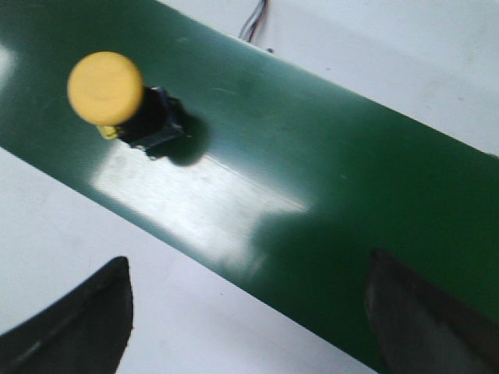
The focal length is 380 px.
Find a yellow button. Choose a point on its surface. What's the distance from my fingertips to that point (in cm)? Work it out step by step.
Where the fingertips would meet: pixel (256, 283), depth ≈ 11.7 cm
Yellow button: pixel (104, 82), depth ≈ 15.2 cm
Forward = object depth - fingertip depth = 15.2 - 11.7 = 3.5 cm
Right of the fingertips ≈ -5.9 cm
Down from the fingertips ≈ -7.0 cm
Straight-line distance = √(forward² + right² + down²) = √(3.5² + (-5.9)² + (-7.0)²) = 9.8 cm
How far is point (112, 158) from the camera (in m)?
0.265
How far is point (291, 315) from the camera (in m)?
0.240
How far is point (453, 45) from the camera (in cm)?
32.0
